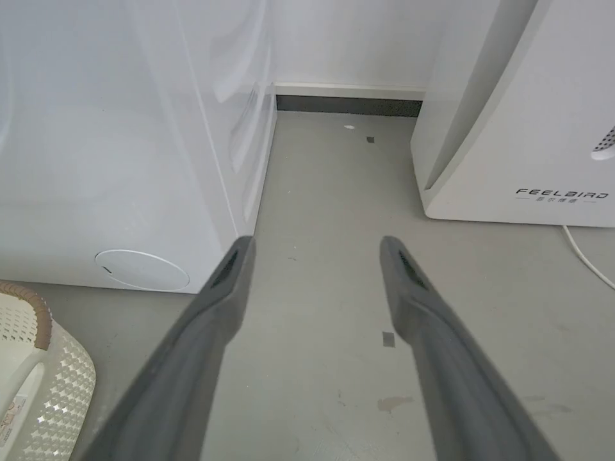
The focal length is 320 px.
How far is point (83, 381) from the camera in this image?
35.4cm

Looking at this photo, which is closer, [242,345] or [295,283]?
[242,345]

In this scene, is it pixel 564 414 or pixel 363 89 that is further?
pixel 363 89

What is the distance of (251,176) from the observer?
0.488 m

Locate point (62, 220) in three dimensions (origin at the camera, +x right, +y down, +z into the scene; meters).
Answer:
(-0.249, -0.010, 0.317)

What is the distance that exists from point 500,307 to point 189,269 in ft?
1.476

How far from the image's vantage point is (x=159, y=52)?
0.620ft

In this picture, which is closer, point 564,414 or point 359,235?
point 564,414

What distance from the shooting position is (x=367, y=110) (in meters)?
0.772

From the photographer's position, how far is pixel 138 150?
0.237m

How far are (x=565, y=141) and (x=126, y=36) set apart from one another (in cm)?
48.4

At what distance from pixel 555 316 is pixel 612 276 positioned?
148mm

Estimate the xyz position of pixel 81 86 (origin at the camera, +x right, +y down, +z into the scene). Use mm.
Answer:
(-144, -91, 196)

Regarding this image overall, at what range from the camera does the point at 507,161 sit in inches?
16.85

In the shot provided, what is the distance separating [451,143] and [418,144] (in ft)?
0.458

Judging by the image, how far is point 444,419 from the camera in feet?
0.208

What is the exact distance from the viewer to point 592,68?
0.313 meters

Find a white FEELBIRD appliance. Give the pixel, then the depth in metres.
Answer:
(543, 129), 0.380 metres
